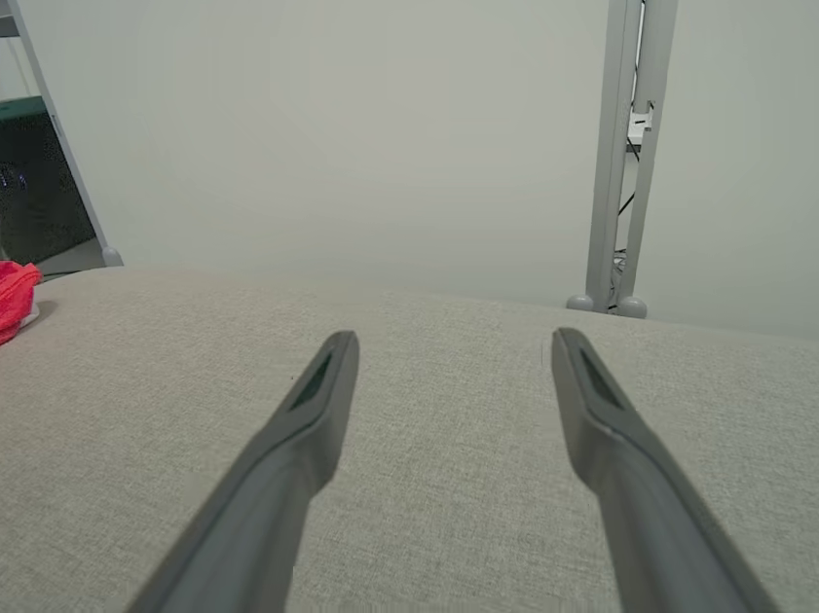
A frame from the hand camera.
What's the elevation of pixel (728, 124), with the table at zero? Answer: Pixel (728, 124) is 12.7 centimetres above the table.
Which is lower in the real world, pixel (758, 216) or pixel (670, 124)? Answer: The one that's lower is pixel (758, 216).
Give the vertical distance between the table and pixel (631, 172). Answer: Relative to the table, the height of pixel (631, 172) is 6.6 centimetres.
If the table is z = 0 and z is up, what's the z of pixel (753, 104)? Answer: Measured up from the table, pixel (753, 104) is at 14.8 centimetres.
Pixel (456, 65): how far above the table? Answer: Pixel (456, 65) is 19.6 centimetres above the table.
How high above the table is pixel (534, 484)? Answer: Relative to the table, the height of pixel (534, 484) is 0.0 centimetres.
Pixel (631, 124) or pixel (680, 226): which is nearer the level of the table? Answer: Of pixel (631, 124) and pixel (680, 226), pixel (680, 226) is lower.
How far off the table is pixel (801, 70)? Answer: Pixel (801, 70) is 18.3 centimetres above the table.
